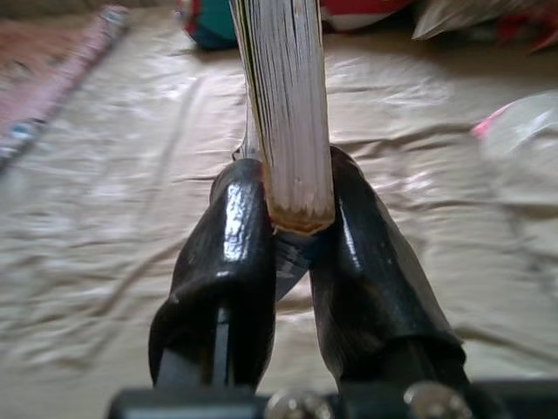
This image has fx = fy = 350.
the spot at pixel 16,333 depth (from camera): 46 cm.
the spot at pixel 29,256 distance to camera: 54 cm.
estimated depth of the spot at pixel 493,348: 37 cm.
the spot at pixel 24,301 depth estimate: 49 cm.
